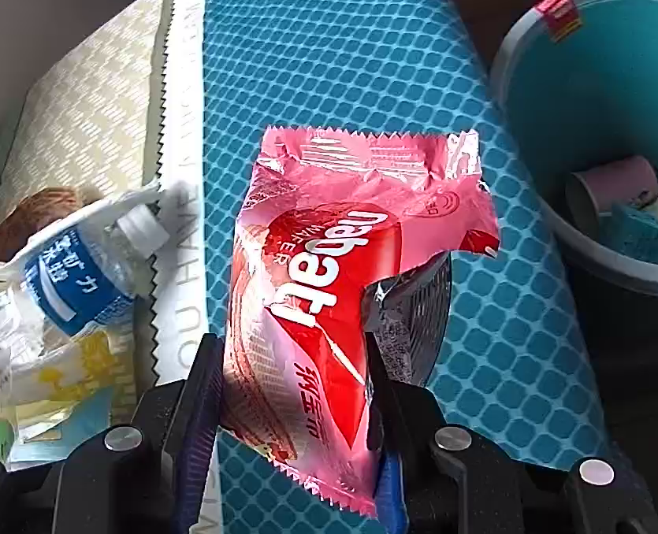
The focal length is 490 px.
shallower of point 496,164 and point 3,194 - Point 496,164.
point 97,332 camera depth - 0.26 m.
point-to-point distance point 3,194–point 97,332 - 0.35 m.
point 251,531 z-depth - 0.21 m.
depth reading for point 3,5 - 0.63 m.
